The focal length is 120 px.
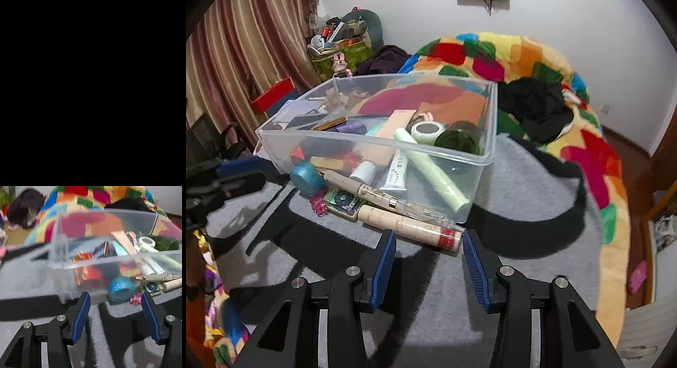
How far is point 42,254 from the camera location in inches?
9.21

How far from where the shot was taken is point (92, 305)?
0.573ft

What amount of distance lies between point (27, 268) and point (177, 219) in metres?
2.570

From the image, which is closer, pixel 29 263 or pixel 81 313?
pixel 81 313

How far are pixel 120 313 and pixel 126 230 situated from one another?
209mm

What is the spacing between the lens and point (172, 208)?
5.268 ft

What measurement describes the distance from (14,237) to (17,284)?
2.373ft

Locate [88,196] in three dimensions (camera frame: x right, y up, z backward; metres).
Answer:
(-0.041, 0.488, -0.632)

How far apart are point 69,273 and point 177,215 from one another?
2603 mm

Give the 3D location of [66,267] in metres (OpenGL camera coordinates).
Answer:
(-0.025, 0.009, -0.121)

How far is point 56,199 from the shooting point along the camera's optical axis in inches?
23.92

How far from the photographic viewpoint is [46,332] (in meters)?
0.075

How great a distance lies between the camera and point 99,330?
149 millimetres

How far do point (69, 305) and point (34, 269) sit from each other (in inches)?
3.72

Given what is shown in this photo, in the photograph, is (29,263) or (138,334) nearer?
(138,334)

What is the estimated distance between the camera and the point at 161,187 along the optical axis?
50.87 inches

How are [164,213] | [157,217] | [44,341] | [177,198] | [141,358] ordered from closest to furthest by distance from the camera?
[44,341] < [141,358] < [157,217] < [164,213] < [177,198]

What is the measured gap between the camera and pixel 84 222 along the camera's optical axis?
24.6 cm

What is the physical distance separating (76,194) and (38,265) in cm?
62.2

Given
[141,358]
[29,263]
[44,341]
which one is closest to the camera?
[44,341]

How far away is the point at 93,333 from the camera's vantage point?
0.147m

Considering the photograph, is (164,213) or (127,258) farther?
(164,213)

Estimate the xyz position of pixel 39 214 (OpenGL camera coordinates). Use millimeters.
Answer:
(-343, 368, -641)
